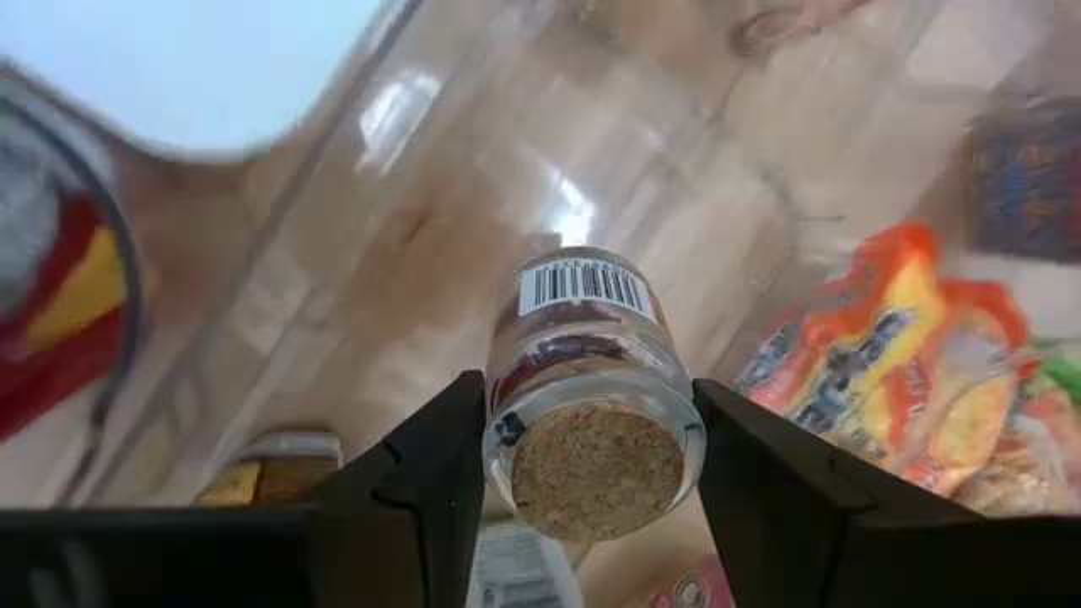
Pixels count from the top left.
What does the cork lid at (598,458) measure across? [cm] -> roughly 2.8 cm
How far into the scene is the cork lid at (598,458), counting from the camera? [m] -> roughly 0.089 m
